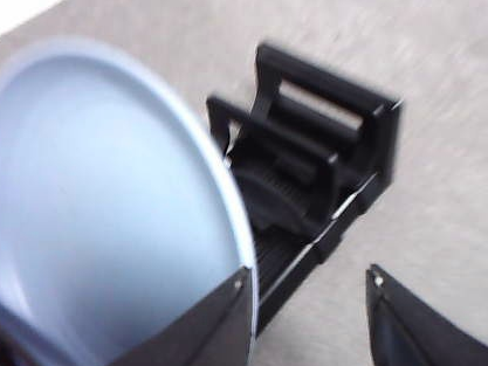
1. Still short of the blue plate at 102,205 after the jaws advance 22 centimetres straight ahead? Answer yes or no.
No
2. Estimate how far the blue plate at 102,205 sits to the left or right of the gripper tips. Reply in plain English.
Around 10.7 centimetres left.
